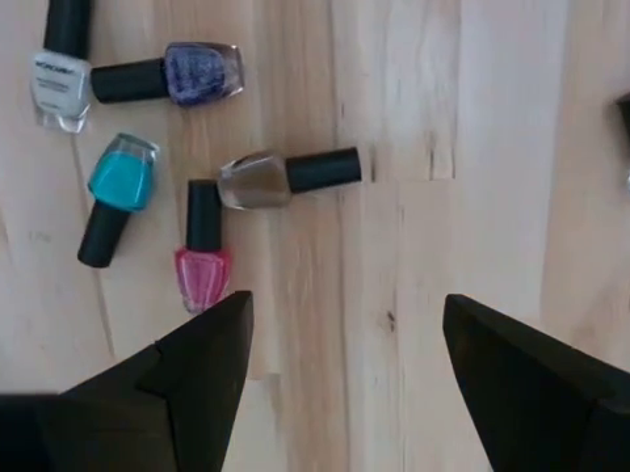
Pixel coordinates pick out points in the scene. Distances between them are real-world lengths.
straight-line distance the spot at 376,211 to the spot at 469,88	6.8 cm
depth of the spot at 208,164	19.8 cm
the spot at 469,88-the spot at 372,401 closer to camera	The spot at 469,88
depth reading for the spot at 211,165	19.8 cm
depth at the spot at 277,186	18.7 cm
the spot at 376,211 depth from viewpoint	20.2 cm
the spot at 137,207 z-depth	19.2 cm
